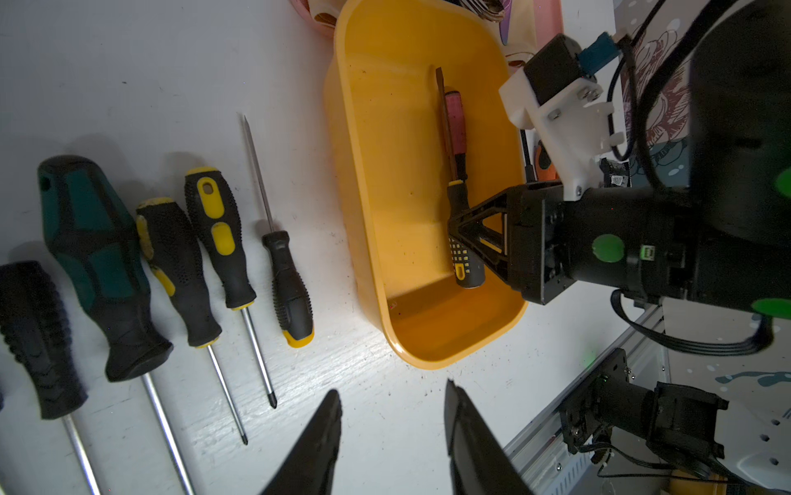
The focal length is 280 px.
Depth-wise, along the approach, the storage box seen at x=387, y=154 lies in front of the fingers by 192 mm.
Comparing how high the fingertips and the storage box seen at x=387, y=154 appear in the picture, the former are lower.
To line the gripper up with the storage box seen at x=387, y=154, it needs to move 5 mm to the left.
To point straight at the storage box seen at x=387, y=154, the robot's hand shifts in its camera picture up.
